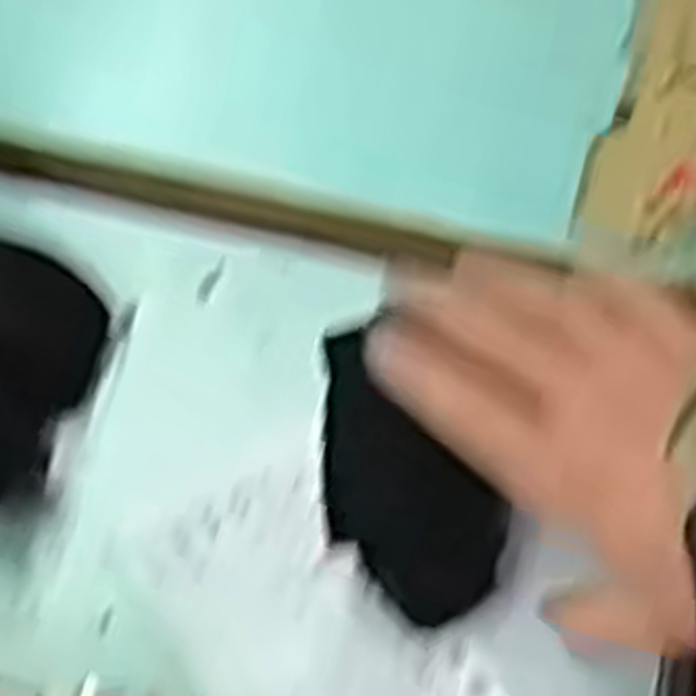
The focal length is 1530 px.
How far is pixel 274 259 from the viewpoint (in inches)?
23.61

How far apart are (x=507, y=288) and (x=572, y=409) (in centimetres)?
5.1

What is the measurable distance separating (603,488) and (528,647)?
8.8 centimetres

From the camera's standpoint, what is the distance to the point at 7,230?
580 millimetres

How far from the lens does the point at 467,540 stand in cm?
52.9

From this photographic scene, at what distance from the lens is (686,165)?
60.3cm

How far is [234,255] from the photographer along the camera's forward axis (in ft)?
1.971

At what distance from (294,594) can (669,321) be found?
6.23 inches

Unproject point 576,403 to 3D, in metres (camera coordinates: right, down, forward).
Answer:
(0.069, 0.017, 0.467)

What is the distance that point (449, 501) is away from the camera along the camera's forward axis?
0.527m

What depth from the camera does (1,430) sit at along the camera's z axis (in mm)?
520

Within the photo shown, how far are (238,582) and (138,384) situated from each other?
8.9cm

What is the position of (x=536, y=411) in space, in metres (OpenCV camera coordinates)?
(0.057, 0.020, 0.470)

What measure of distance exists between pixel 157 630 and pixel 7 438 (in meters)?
0.084

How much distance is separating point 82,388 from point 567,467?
0.185 meters

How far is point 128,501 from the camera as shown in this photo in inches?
21.61

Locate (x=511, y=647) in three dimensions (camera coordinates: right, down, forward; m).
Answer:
(0.057, 0.103, 0.525)

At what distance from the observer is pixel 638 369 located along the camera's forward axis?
0.468 metres
